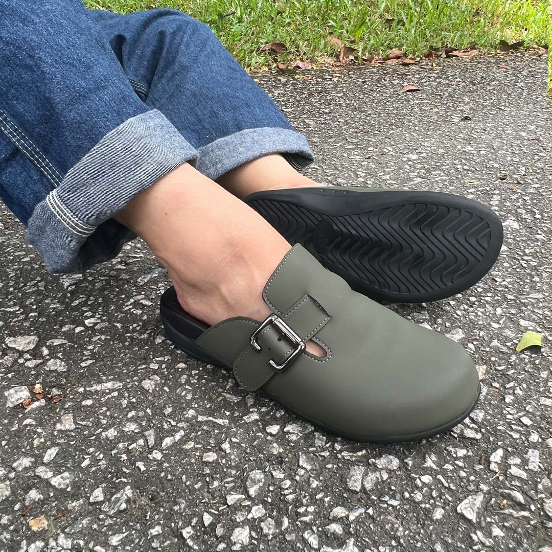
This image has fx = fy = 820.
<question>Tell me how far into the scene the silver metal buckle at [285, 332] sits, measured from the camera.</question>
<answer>61.5 centimeters</answer>
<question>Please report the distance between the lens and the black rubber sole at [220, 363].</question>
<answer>67.0 centimeters</answer>
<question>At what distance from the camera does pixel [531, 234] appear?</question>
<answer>91.7 centimeters</answer>
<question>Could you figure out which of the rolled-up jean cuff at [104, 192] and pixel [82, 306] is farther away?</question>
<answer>pixel [82, 306]</answer>
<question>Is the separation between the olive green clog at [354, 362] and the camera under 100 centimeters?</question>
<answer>yes</answer>
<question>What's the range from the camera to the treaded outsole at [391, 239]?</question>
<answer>72.0 centimeters</answer>
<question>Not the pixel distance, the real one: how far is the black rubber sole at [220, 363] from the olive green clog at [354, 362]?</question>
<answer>12.0 centimeters</answer>
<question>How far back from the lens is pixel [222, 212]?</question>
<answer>63.3 centimeters</answer>
